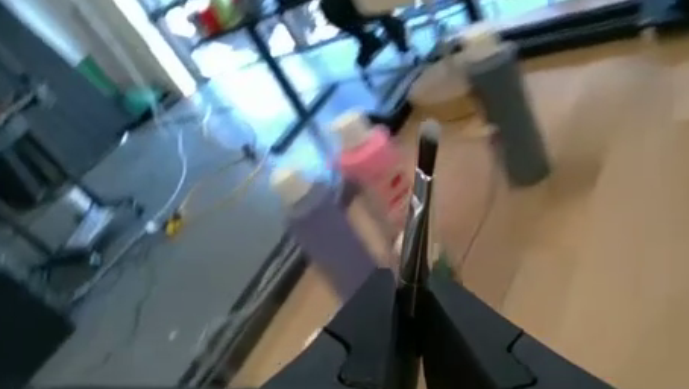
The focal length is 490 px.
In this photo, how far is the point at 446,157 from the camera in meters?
0.606

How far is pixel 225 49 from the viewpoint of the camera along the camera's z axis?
4728 millimetres

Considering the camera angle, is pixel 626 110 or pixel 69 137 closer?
pixel 626 110

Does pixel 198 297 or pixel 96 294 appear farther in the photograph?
pixel 96 294

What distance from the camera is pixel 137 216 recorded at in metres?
3.357

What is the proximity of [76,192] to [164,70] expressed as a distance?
6.697 feet

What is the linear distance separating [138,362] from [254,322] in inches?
71.70

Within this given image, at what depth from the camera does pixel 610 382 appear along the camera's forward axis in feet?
1.022

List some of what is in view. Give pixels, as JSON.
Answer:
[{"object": "thin dark paintbrush", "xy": [416, 208]}]

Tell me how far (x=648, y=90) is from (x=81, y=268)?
10.768 feet

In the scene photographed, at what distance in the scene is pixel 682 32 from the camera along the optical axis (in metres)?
0.572

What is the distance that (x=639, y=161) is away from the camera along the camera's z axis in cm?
44.7

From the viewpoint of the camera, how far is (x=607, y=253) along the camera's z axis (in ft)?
1.272

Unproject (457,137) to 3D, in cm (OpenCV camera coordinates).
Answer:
(14.5, -7.3, 62.9)

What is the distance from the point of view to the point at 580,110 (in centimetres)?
55.2

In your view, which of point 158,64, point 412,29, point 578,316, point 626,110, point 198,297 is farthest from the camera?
point 158,64

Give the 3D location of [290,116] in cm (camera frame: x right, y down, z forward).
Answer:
(-37.9, -55.0, 349.4)

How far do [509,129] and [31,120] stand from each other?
3.393m
